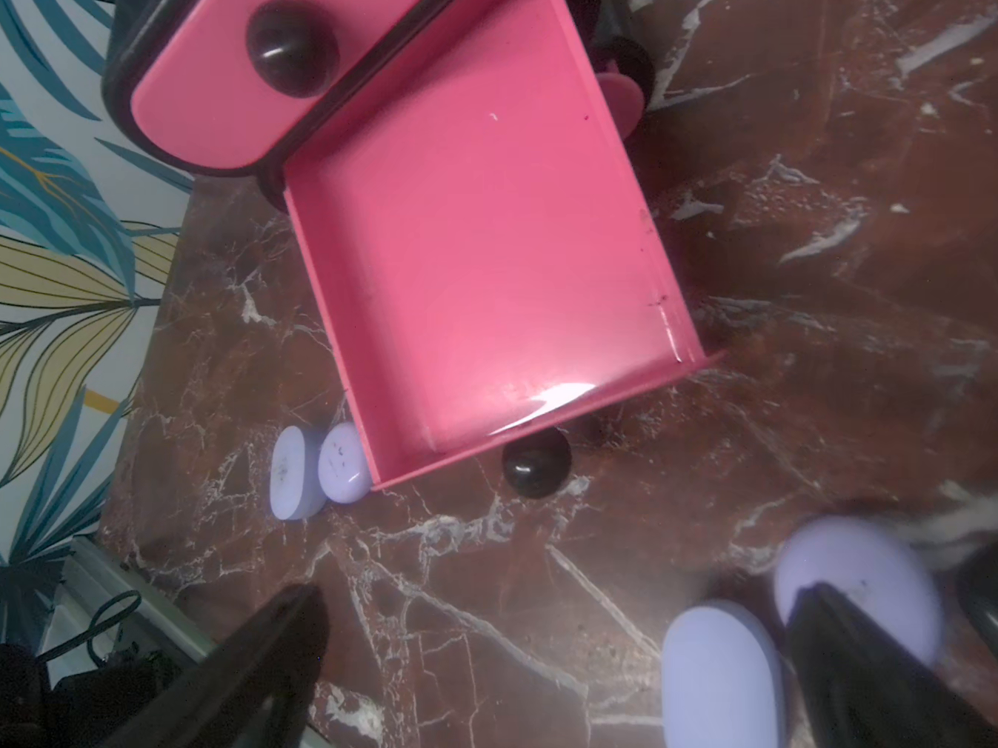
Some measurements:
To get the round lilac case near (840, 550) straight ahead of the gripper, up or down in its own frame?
down

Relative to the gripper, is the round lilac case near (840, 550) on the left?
no

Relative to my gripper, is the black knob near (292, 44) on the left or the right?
left

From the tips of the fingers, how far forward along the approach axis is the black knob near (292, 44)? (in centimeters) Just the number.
13.2

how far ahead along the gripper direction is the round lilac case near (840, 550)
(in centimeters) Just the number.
5.9

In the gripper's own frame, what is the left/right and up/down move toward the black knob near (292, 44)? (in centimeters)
left 9.2, up 9.1

